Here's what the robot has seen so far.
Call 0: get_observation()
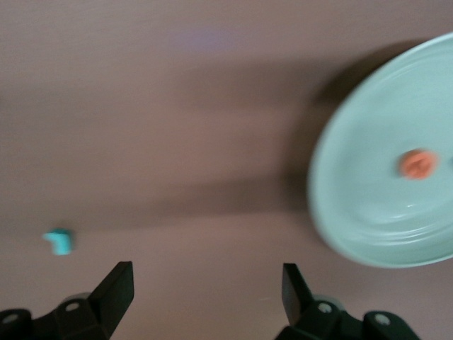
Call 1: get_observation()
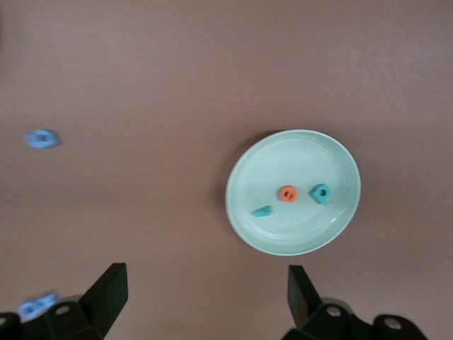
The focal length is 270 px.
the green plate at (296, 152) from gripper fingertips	10.8 in.
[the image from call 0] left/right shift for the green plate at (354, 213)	Right by 4.9 in.
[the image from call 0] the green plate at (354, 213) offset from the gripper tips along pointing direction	3.3 in.
